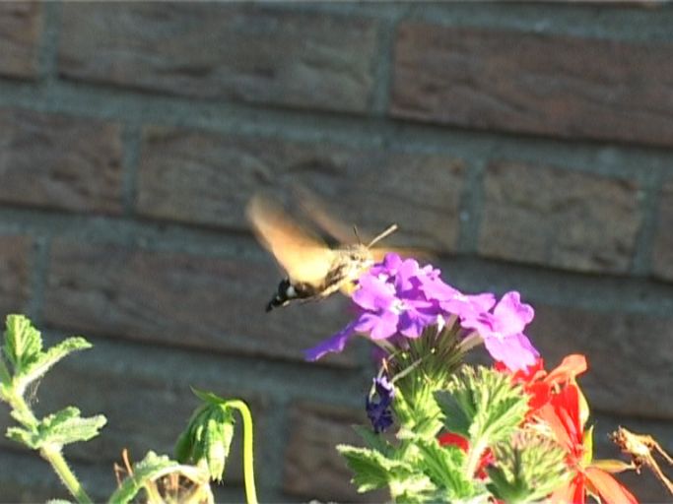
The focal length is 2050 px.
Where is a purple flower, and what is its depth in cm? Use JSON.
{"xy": [428, 305], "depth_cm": 62.2}
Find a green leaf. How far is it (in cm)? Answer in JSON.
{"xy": [59, 429], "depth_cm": 60.9}
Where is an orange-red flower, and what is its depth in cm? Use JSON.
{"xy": [578, 450], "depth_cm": 64.5}
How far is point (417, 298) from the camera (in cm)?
62.7
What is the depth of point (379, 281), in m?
0.643
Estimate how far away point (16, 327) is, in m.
0.624
